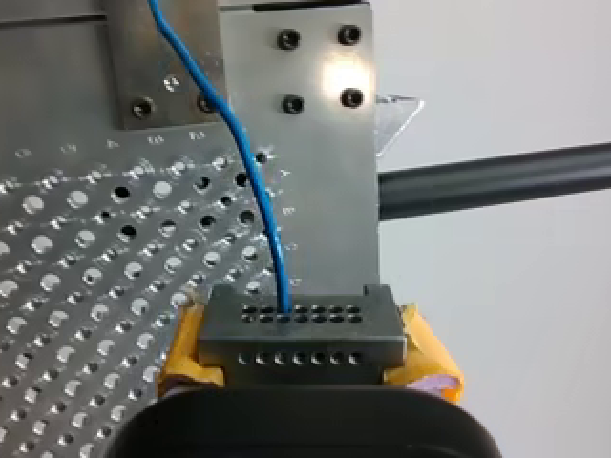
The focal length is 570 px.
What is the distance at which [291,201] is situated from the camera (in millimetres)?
300

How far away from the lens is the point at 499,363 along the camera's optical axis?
44.2 centimetres

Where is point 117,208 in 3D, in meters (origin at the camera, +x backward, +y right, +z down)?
(-0.280, -0.092, -0.010)

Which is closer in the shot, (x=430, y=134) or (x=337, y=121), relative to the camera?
(x=337, y=121)

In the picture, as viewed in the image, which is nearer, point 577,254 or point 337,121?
point 337,121

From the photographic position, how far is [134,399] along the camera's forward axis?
30.9 cm

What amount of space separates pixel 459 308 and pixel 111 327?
0.811 feet

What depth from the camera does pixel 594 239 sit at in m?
0.42

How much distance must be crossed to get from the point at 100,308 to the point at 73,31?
0.13 m

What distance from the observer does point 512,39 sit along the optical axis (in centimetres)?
36.2

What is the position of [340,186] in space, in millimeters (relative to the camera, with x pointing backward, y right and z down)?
(-304, 19, -23)

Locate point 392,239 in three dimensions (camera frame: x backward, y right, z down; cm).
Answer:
(-38.8, 5.8, 0.7)

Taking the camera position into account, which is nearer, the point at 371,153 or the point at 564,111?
the point at 371,153

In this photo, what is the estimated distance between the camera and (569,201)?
40.5cm

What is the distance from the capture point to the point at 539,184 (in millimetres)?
361

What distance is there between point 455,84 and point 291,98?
13.1cm

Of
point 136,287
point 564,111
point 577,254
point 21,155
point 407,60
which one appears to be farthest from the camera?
point 577,254

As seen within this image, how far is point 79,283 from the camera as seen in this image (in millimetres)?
286

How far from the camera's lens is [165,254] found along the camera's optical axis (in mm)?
292

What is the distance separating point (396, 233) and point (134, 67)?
0.20 m

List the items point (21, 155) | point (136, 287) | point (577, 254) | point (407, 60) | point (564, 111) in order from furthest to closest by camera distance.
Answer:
point (577, 254) → point (564, 111) → point (407, 60) → point (136, 287) → point (21, 155)

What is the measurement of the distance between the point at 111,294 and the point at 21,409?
78 mm

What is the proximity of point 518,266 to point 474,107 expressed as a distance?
12.5cm
